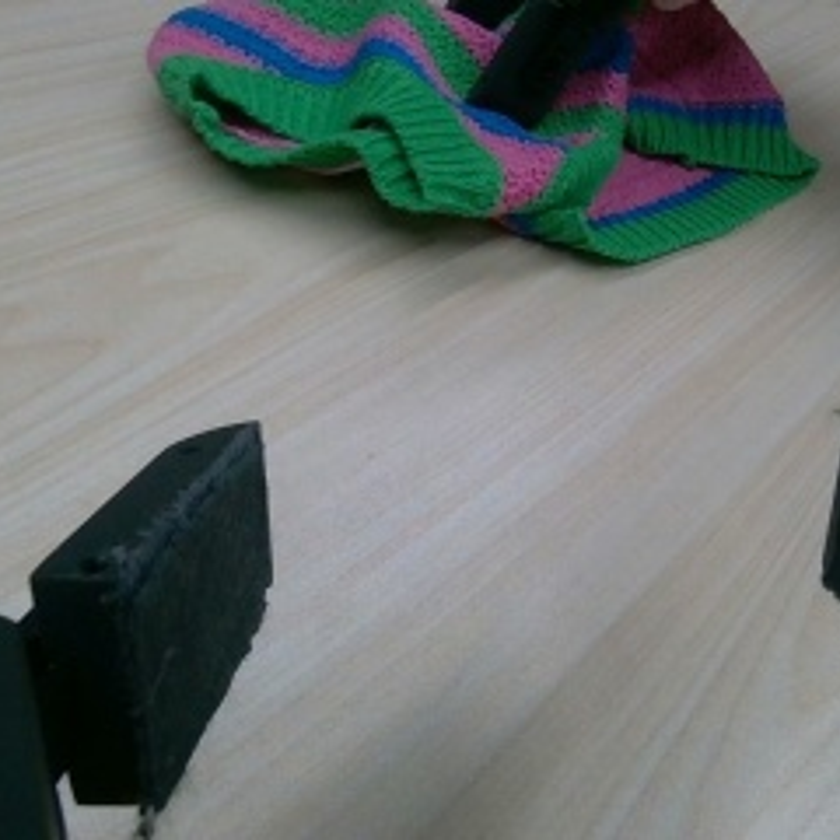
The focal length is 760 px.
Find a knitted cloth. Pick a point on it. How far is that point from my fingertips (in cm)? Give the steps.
Where the fingertips would meet: pixel (548, 470), depth: about 11.4 cm
Knitted cloth: pixel (316, 85), depth: about 24.7 cm
Ahead = object depth - fingertip depth = 24.7 - 11.4 = 13.3 cm
Right of the fingertips: about -6.4 cm
Down from the fingertips: about -11.7 cm
Straight-line distance = sqrt(ahead^2 + right^2 + down^2) = sqrt(13.3^2 + (-6.4)^2 + (-11.7)^2) = 18.8 cm
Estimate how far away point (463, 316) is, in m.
0.21
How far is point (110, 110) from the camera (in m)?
0.24
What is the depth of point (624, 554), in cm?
17.2
